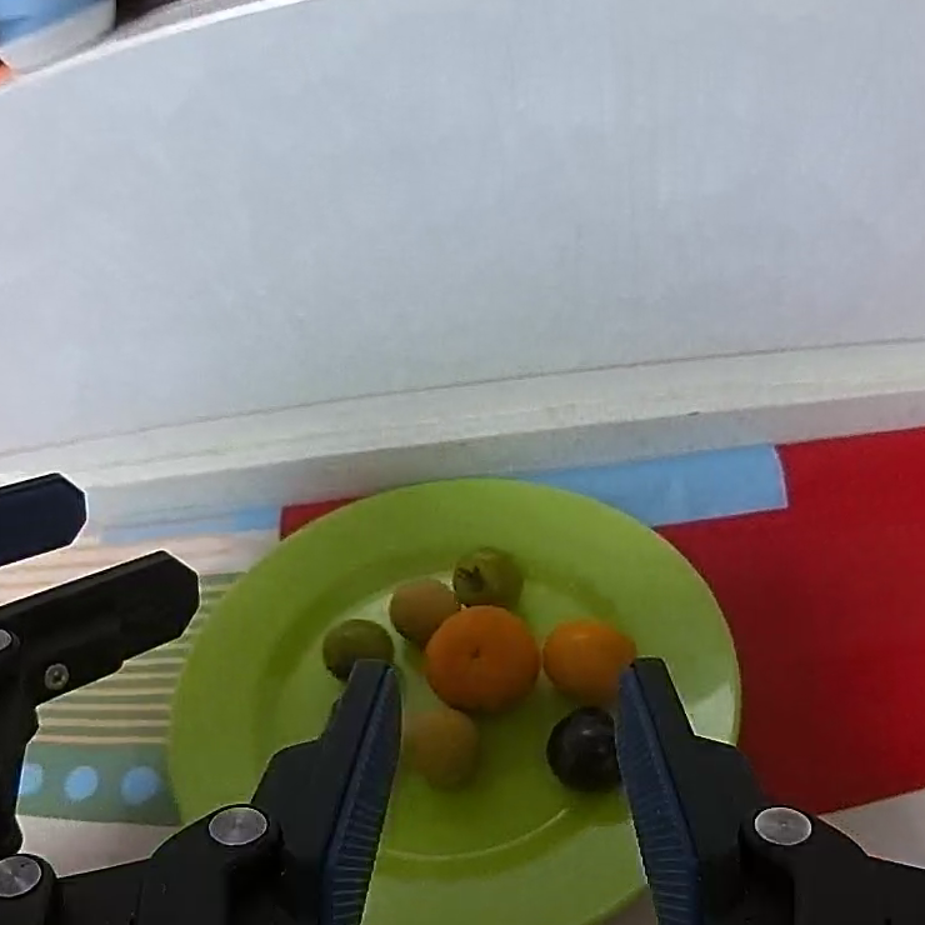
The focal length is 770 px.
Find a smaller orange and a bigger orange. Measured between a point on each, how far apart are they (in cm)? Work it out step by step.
Smaller orange: at (590, 658), depth ~ 26.8 cm
Bigger orange: at (483, 658), depth ~ 26.7 cm
Difference across the image ~ 3.8 cm
Depth difference = 26.8 - 26.7 = 0.1 cm
Straight-line distance = sqrt(difference across the image**2 + depth difference**2) = sqrt(3.8**2 + 0.1**2) = 3.8 cm
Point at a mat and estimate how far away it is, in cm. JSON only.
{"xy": [871, 553], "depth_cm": 31.8}
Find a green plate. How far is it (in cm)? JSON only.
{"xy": [245, 739], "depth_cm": 27.6}
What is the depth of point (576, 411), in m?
0.35
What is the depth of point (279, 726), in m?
0.28
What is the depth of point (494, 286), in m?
0.32
